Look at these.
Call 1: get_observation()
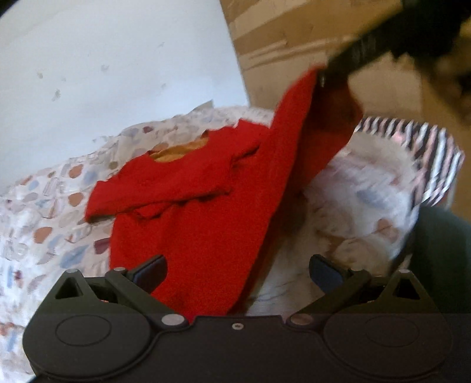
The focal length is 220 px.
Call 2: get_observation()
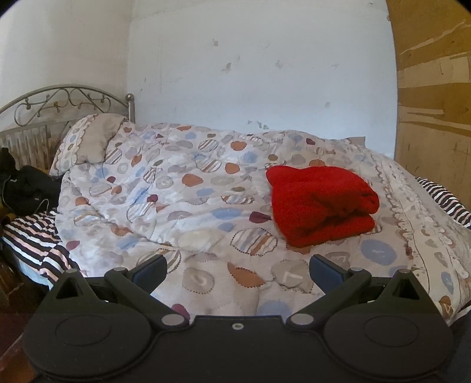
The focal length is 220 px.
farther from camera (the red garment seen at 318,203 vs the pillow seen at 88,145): the pillow
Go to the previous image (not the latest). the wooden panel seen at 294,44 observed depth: 93 cm
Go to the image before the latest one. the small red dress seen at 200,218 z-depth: 28 cm
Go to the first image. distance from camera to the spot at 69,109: 111 cm
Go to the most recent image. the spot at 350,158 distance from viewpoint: 79 cm
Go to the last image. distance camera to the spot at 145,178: 67 cm
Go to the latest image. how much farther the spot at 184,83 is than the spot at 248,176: 93 cm
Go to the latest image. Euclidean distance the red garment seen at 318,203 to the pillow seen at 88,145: 92 cm
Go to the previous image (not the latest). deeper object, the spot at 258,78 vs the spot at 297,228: the spot at 258,78
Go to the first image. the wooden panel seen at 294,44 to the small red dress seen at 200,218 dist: 115 cm
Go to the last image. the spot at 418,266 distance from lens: 26 cm
